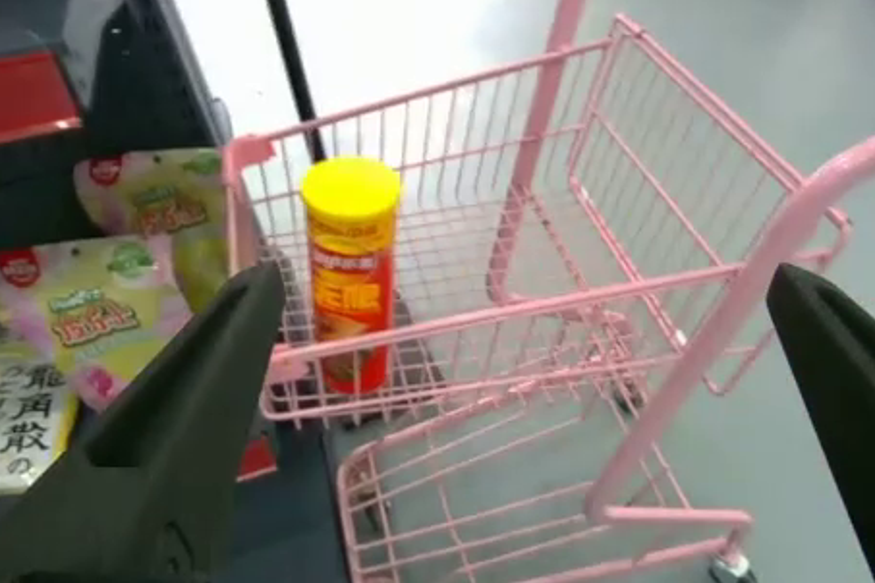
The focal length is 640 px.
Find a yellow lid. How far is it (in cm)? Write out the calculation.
Position in the image: (350, 188)
Endpoints: (302, 189), (398, 189)
Size in the image = 398 - 302 = 96 px
Physical size ≈ 6.6 cm
Depth = focal length * physical size / size in the image = 640 * 6.6 / 96 = 44.0 cm
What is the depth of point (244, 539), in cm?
97.1
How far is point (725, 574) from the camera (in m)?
1.09
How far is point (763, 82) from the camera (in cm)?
220.6
